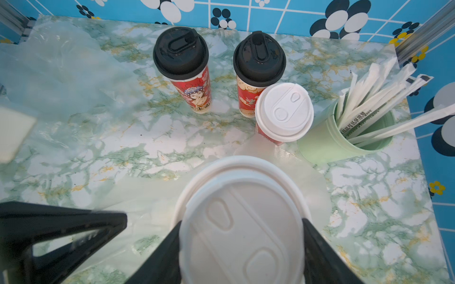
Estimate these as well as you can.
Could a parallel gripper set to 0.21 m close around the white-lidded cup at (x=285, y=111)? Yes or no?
Yes
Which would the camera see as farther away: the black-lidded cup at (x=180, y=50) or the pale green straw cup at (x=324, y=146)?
The pale green straw cup
